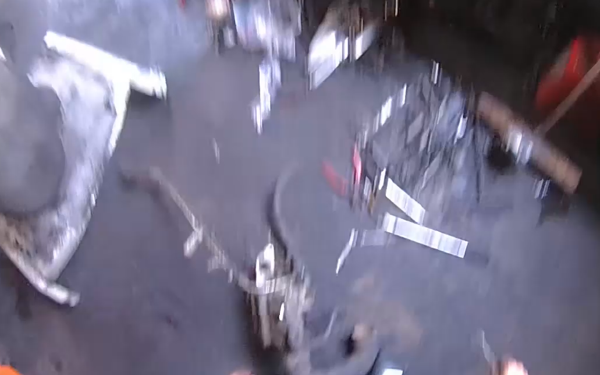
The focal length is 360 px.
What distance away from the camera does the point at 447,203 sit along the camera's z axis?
118.5cm

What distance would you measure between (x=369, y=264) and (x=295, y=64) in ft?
2.588

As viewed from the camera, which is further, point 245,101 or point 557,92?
point 245,101

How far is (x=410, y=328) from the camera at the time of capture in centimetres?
114.4

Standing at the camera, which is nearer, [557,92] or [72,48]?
[557,92]

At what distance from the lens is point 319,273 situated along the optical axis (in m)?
1.187

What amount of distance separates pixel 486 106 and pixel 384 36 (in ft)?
1.553

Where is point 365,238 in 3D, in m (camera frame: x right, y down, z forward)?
(0.225, 0.178, 1.222)

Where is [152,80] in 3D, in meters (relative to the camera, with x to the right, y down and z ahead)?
(-0.586, -0.411, 1.295)

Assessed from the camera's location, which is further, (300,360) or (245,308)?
(245,308)

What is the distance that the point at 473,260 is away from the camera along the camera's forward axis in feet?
3.843

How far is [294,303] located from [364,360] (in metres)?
0.349

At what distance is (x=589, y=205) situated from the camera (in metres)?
1.059

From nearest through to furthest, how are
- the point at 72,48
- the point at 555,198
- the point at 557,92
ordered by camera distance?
the point at 557,92
the point at 555,198
the point at 72,48

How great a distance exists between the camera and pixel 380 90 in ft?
4.127

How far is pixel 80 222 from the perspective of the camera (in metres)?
1.152

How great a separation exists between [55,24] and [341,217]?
2.030 m

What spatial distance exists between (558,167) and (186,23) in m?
1.643

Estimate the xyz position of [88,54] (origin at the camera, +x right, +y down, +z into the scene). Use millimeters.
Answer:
(-875, -519, 1212)

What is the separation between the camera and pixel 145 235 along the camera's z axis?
46.55 inches

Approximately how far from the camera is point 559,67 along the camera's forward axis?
3.123 feet

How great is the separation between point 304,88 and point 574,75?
0.981 m

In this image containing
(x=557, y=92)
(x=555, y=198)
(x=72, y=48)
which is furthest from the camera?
(x=72, y=48)
